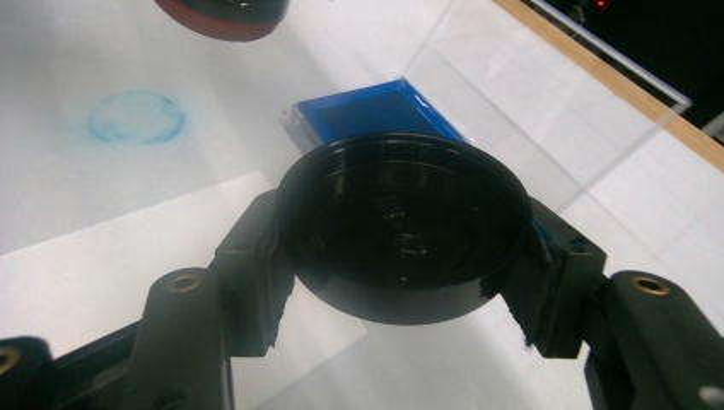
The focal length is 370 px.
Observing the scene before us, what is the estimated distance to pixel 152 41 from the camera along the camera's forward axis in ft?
0.826

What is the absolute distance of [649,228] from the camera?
24.4cm

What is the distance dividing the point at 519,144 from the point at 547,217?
0.202 metres

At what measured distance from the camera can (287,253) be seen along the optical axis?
83mm

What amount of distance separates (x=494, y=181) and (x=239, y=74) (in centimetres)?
20.4

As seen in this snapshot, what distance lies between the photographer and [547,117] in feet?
0.981

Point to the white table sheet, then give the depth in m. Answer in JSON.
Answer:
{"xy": [110, 224], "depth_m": 0.167}

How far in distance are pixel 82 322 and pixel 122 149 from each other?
92 millimetres

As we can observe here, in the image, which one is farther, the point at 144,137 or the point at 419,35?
the point at 419,35

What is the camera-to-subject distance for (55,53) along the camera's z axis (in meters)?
0.225

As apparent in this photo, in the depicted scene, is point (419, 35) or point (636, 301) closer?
point (636, 301)

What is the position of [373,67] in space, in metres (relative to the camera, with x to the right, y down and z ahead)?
(0.009, -0.107, 0.289)

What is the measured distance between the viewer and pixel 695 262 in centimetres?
23.3

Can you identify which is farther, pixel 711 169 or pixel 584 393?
pixel 711 169

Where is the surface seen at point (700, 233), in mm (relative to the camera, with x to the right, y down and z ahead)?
(232, 19, 252)

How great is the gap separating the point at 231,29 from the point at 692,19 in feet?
5.592

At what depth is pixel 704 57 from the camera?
122.5cm

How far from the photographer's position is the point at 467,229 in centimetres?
10.2
